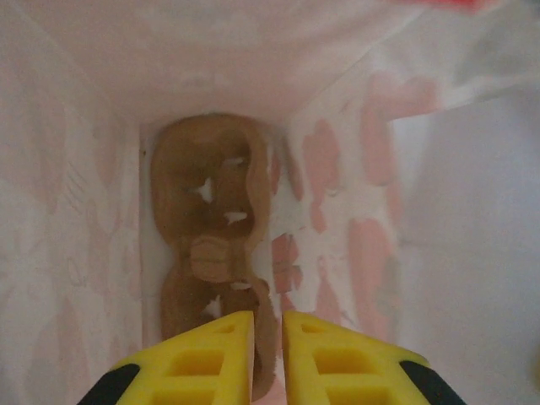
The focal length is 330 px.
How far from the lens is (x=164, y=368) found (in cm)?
6.3

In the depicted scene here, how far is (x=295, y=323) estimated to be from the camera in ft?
0.263

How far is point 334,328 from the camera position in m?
0.077

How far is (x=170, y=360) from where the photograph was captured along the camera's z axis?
2.57 inches

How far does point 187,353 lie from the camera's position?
0.229 feet

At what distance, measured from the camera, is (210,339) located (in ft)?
0.239

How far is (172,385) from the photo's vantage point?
0.189 ft

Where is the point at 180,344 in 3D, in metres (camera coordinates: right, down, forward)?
(-0.018, 0.030, 0.071)

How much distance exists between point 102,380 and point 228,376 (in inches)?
0.88

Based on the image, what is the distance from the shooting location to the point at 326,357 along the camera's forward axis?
0.231 feet

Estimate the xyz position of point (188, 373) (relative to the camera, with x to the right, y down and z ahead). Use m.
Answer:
(-0.017, 0.037, 0.071)

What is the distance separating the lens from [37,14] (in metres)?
0.121

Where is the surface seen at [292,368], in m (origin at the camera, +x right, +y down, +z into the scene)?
(0.005, 0.032, 0.064)

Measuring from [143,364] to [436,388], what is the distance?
53 mm
